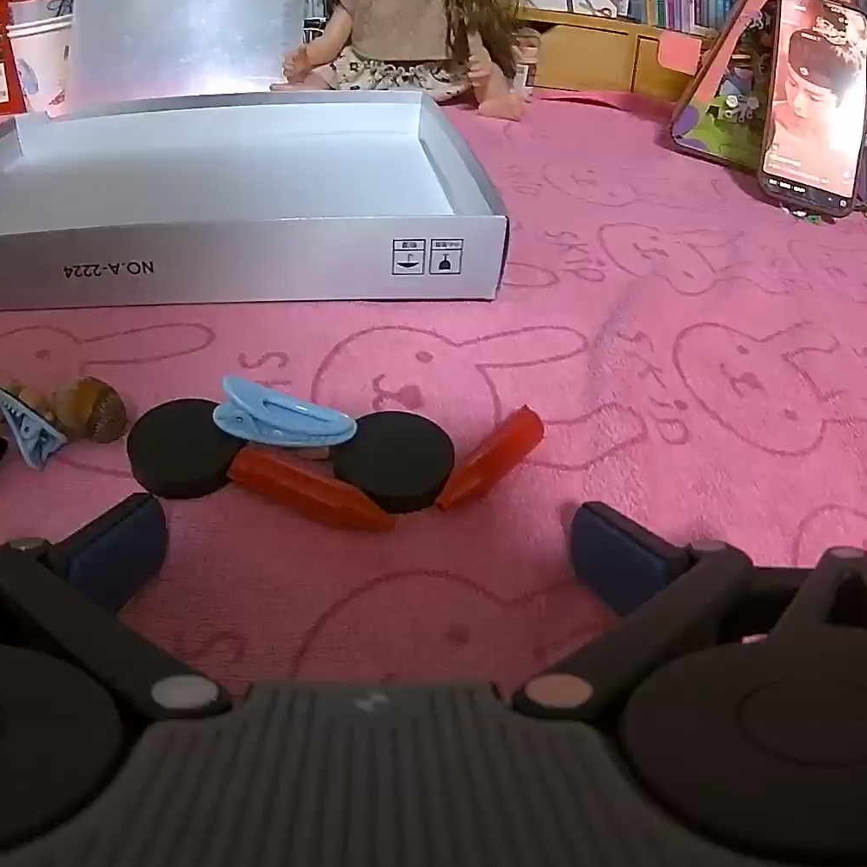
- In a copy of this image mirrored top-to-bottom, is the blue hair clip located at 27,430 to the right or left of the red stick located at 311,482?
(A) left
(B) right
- (A) left
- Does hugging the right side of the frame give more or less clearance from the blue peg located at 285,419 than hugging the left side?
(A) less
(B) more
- (B) more
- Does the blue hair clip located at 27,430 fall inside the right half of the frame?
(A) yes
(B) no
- (B) no
